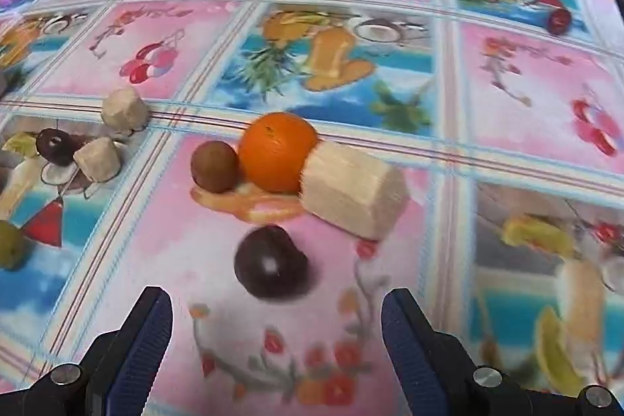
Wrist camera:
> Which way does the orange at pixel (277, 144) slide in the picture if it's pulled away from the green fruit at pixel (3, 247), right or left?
right
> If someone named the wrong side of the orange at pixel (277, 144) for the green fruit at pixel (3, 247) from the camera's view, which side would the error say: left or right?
right
